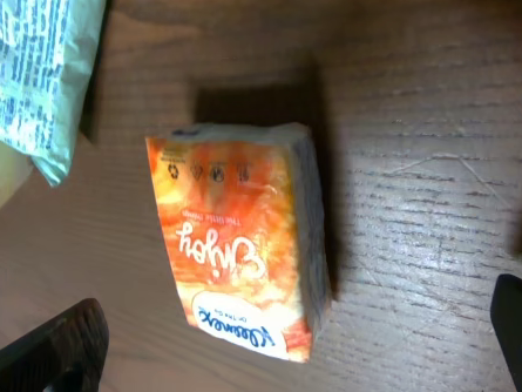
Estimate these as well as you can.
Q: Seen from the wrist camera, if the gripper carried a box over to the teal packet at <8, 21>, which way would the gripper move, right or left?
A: Left
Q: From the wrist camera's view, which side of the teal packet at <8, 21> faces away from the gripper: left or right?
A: Left
